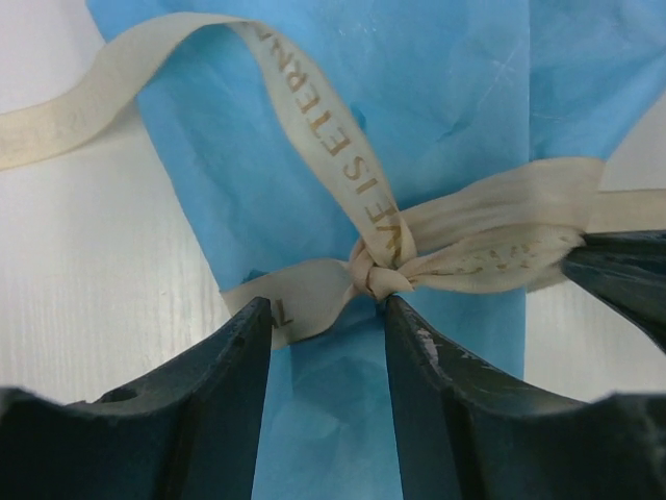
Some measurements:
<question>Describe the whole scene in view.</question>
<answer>A blue, crinkled wrapping or bag lies on a pale surface with a knotted cream ribbon across it. Dark gripper fingers reach in from the bottom of the view, close to the knot. Another dark object pokes in from the right side, by the ribbon.</answer>
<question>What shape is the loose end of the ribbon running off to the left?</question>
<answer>It is a long, flat strip that curves in an arc.</answer>
<question>Does the extended centerline of the gripper come within 1 centimeter of the cream ribbon seen at (380, 273)?</question>
<answer>no</answer>
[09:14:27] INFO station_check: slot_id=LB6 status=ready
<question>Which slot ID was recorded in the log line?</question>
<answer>LB6</answer>
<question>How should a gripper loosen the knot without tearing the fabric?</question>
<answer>Grip a loop of the knot gently and ease it outward a little at a time rather than yanking it.</answer>
